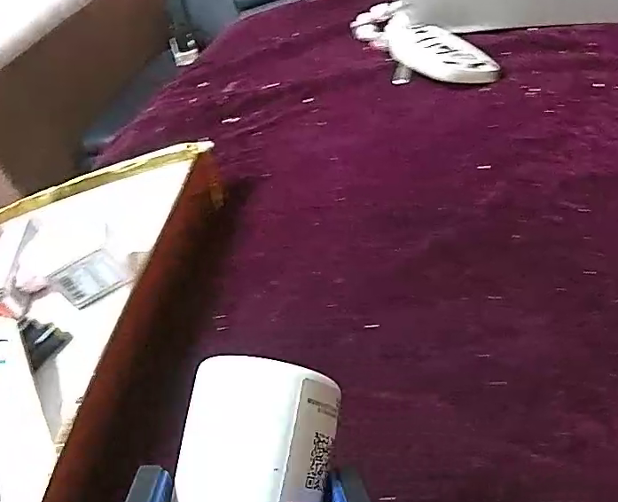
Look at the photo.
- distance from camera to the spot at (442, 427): 17.9cm.
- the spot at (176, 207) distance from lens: 29.7cm.
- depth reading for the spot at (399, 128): 33.3cm.
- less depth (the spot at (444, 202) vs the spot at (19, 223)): The spot at (444, 202).
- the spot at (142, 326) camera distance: 25.3cm.
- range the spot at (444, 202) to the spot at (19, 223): 32.7cm.
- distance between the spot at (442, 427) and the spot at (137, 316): 15.0cm.
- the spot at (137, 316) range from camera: 25.0cm.
